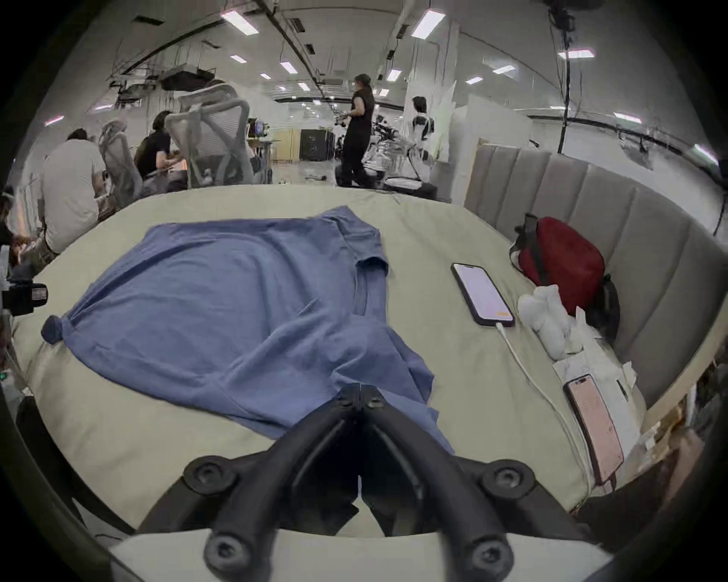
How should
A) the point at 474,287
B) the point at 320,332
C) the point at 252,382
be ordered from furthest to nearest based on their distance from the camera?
the point at 474,287, the point at 320,332, the point at 252,382

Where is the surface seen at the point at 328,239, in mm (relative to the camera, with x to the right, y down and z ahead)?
(-67, -99, 398)

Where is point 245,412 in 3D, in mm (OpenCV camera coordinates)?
(-98, 100, 143)

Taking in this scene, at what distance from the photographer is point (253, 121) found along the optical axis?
137.5 centimetres

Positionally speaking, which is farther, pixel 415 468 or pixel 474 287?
pixel 474 287

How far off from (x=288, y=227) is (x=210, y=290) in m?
0.207

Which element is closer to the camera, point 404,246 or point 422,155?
point 404,246

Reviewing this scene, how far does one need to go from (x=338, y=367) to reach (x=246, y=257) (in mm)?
267

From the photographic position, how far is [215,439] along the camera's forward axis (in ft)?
0.397

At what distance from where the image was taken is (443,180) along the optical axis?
9.401ft

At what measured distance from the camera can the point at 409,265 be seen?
391mm

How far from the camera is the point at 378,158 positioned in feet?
11.073

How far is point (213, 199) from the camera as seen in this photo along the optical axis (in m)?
0.660

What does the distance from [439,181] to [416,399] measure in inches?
140.33

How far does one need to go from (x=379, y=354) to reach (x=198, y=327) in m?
0.207

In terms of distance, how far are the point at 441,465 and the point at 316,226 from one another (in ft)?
1.386

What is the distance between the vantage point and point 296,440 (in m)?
0.061

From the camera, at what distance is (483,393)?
7.57 inches

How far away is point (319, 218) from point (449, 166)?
308.8cm

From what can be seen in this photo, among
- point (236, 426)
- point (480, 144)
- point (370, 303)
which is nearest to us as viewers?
point (236, 426)

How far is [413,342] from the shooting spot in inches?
9.59

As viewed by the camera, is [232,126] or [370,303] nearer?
[370,303]

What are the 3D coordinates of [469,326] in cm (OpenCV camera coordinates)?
(14.7, 4.9, 27.6)
